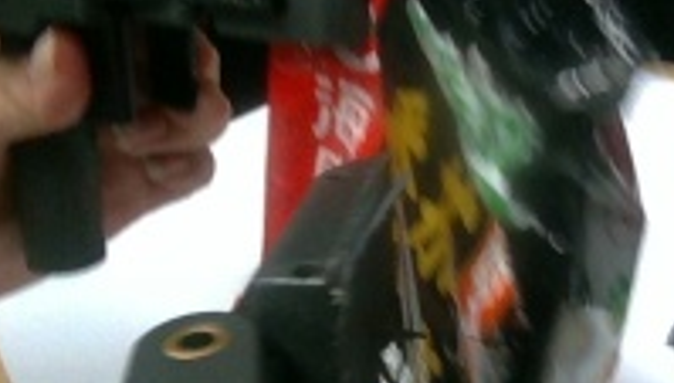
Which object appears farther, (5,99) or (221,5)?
(5,99)

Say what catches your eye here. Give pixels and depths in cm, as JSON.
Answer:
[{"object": "packet", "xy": [486, 116], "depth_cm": 10.2}]

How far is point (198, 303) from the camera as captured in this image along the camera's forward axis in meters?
0.473

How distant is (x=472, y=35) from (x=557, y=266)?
34 mm

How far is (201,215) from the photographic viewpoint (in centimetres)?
56.2

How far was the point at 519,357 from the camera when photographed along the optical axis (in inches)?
4.19

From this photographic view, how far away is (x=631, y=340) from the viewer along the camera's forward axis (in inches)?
13.94

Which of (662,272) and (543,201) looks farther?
(662,272)

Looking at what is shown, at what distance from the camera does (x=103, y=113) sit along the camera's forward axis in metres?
0.212

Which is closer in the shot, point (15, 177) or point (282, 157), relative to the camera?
point (282, 157)

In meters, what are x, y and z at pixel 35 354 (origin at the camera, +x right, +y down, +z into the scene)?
(-0.173, 0.096, 0.473)

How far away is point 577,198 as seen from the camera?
102 millimetres

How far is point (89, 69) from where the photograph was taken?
0.206 metres

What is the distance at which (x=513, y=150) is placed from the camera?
100mm

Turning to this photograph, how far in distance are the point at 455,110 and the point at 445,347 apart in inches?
1.55

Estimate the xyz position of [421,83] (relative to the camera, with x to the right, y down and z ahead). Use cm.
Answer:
(1.3, -1.6, 11.1)

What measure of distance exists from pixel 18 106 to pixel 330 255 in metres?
0.159

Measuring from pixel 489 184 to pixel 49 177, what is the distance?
17.5 centimetres
